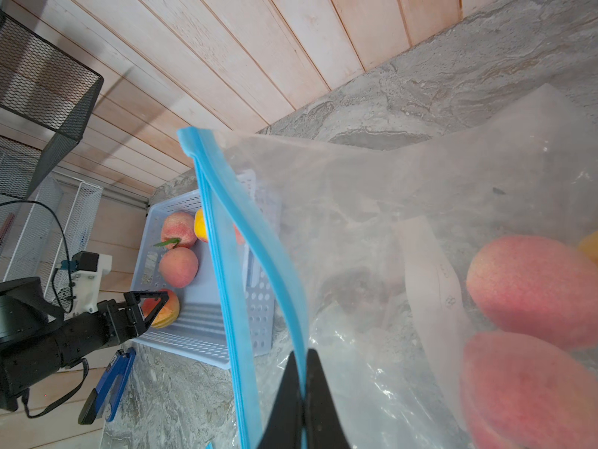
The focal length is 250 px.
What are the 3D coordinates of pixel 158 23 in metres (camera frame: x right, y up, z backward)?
(-0.205, 0.274, -0.368)

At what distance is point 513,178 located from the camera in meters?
0.252

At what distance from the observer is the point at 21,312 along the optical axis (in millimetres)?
309

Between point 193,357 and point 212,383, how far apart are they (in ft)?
0.414

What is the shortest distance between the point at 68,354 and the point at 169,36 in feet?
1.454

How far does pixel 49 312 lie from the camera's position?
0.329 metres

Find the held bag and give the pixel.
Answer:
(388, 217)

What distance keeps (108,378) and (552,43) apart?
3.082ft

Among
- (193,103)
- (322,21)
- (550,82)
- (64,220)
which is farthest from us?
(64,220)

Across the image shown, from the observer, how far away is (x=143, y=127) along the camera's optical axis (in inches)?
22.12

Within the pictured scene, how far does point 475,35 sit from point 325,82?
219 millimetres

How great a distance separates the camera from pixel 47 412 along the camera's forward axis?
619 millimetres

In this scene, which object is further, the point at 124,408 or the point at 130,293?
the point at 124,408

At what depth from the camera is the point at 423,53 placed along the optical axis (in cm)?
35.3

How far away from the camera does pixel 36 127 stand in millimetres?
551

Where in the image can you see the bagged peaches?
(536, 288)

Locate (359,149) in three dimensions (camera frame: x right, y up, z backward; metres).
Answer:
(0.092, 0.107, -0.378)

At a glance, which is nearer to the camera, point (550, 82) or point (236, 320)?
point (236, 320)

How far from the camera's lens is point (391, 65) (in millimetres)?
381
